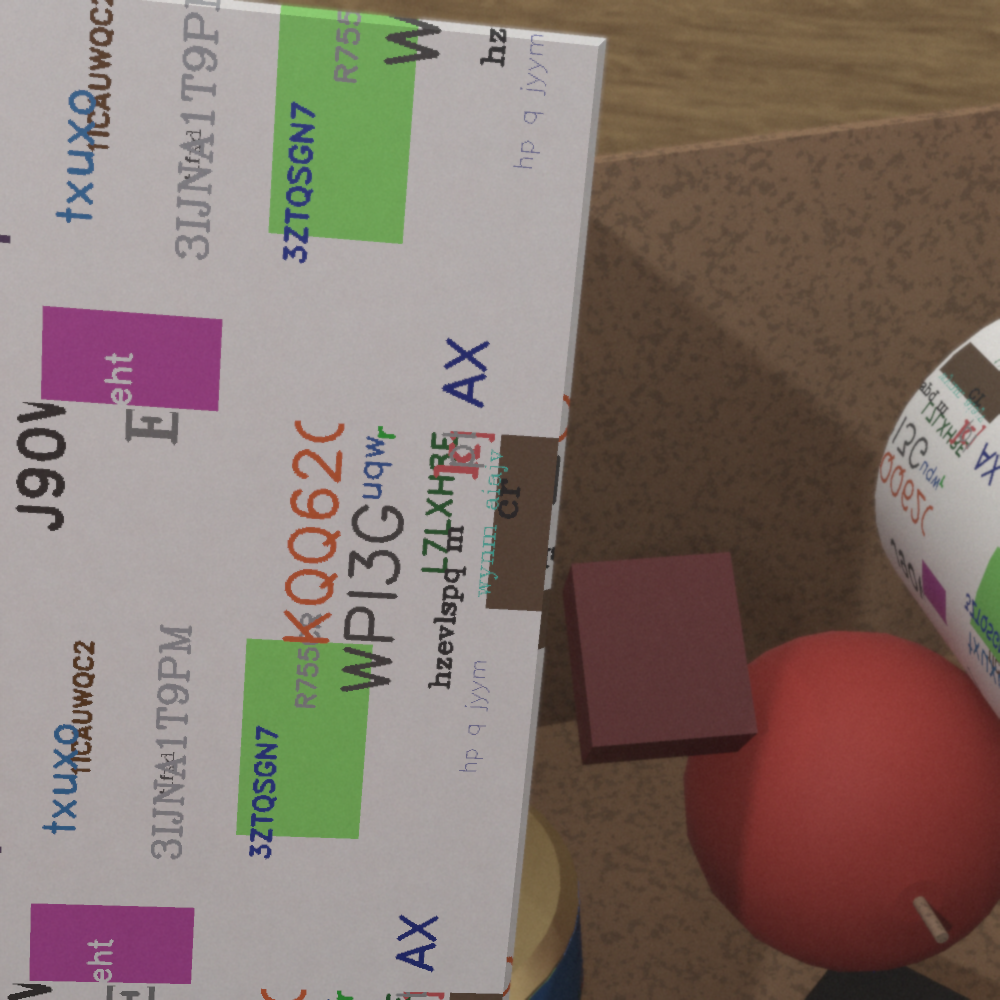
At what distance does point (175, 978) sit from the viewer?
0.493ft

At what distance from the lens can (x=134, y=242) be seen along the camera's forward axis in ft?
0.44

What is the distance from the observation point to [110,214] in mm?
132

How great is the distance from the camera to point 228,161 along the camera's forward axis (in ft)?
0.43

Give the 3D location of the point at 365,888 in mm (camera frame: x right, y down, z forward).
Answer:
(-13, 38, 150)

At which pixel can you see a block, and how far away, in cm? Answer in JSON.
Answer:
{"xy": [657, 658], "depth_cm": 29.0}

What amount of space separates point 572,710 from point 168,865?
30.0 centimetres

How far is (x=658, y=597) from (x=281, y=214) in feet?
0.57

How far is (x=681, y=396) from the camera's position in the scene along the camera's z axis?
394 millimetres

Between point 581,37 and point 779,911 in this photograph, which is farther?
point 779,911

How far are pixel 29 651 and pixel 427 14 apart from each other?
10.760 feet

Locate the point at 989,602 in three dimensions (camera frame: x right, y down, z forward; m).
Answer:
(0.090, 0.019, 0.281)

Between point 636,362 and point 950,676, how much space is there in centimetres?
12.0

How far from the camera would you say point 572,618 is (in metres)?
0.30

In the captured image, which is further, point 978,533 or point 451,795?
point 978,533

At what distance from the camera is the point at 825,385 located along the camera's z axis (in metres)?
0.40

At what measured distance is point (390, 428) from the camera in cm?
13.9

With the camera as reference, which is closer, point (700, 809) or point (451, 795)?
point (451, 795)
